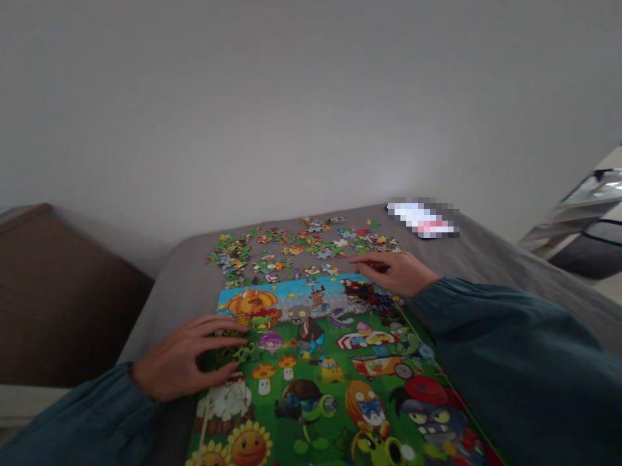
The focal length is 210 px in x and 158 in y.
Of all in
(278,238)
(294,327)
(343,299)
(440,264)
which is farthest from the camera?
(278,238)

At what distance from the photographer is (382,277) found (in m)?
0.30

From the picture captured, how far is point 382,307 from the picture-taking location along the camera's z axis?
0.33m

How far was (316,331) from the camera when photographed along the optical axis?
30.2 centimetres

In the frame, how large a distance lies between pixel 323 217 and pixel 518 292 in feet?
1.25

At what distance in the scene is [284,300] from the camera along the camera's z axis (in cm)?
34.7

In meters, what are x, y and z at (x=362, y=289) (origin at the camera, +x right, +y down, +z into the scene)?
(0.085, 0.128, 0.363)

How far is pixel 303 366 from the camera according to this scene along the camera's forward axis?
262mm

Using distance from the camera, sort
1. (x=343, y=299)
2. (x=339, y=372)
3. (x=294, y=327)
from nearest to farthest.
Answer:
(x=339, y=372), (x=294, y=327), (x=343, y=299)

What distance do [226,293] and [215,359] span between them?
0.13 m

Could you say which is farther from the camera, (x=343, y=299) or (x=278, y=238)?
(x=278, y=238)

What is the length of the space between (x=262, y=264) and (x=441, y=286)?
29.5 centimetres

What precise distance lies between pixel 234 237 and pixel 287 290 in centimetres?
23.6

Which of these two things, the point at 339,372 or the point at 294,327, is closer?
the point at 339,372

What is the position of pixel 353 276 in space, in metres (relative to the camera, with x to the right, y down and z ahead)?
(0.074, 0.106, 0.387)

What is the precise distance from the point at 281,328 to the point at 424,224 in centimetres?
41.7

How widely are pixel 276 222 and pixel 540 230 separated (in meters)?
1.54

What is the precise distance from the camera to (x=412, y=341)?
28.6cm

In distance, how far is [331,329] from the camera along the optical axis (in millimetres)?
303

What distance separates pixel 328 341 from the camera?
0.29 meters

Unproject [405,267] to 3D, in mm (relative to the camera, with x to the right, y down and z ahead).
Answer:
(122, 59, 288)

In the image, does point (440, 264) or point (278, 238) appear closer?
point (440, 264)

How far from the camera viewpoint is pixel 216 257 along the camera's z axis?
44.3cm
